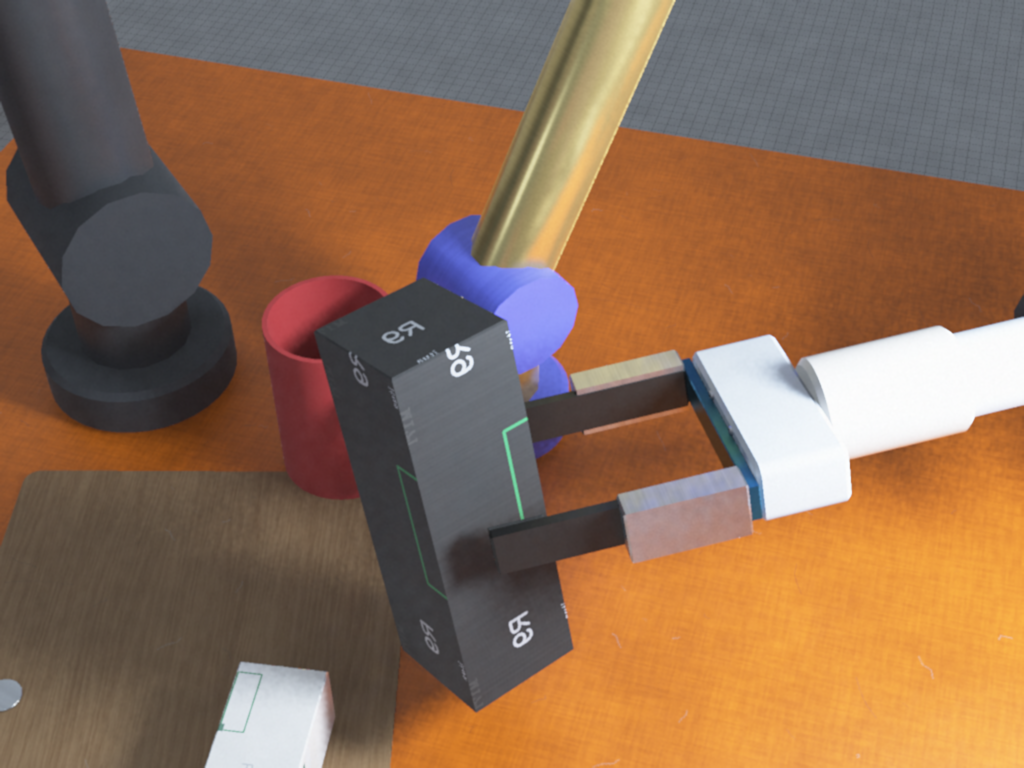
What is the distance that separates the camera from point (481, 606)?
736 mm

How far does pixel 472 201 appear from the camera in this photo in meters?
1.16

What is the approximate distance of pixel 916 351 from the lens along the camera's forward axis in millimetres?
739

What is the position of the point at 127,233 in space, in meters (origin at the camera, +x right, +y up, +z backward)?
(-0.223, 0.087, -0.887)

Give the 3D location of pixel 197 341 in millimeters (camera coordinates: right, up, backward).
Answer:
(-204, 28, -991)

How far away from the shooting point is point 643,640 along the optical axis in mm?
855

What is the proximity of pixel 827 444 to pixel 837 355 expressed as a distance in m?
0.06

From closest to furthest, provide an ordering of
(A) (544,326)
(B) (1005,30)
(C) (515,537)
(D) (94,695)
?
1. (C) (515,537)
2. (D) (94,695)
3. (A) (544,326)
4. (B) (1005,30)

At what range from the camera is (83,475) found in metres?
0.95

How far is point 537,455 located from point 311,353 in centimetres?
15.4

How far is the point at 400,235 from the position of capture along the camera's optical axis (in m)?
1.13

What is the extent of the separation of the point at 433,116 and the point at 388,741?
59.4 cm

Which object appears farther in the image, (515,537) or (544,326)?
(544,326)

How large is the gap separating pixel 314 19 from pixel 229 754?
2094mm

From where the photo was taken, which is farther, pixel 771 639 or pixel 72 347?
pixel 72 347

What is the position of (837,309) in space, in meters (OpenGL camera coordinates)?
(0.225, 0.052, -1.060)

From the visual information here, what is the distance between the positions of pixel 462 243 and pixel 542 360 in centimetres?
8.5

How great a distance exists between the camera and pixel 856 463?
95.2 cm

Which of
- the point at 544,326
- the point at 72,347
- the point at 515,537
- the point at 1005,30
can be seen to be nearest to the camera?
the point at 515,537

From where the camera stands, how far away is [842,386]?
732 mm

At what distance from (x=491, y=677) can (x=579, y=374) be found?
162mm

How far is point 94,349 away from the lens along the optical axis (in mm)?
967
